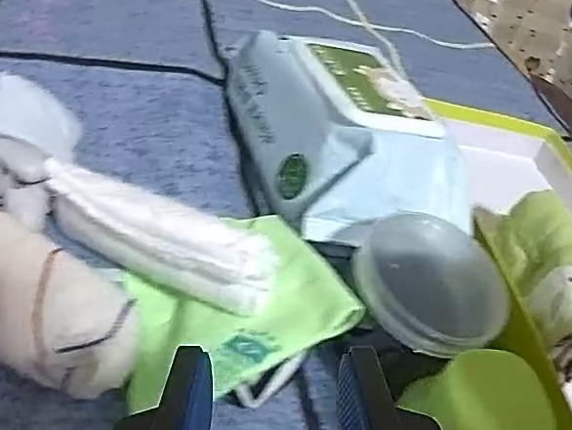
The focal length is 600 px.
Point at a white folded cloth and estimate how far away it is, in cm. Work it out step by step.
Position in the image: (175, 231)
Edges: (138, 274), (170, 197)
Size in pixels = sqrt((170 - 138)^2 + (274 - 197)^2) = 83 px
True size ≈ 3.4 cm
Depth = focal length * true size / size in pixels = 600 * 3.4 / 83 = 24.6 cm
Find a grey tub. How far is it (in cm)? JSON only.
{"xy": [429, 280], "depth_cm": 24.3}
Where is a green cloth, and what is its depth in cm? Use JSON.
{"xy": [263, 305], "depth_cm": 23.6}
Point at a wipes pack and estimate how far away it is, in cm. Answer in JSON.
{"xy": [342, 135], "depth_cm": 28.7}
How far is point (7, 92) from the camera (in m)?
0.25
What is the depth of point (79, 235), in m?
0.25
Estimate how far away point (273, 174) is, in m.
0.32
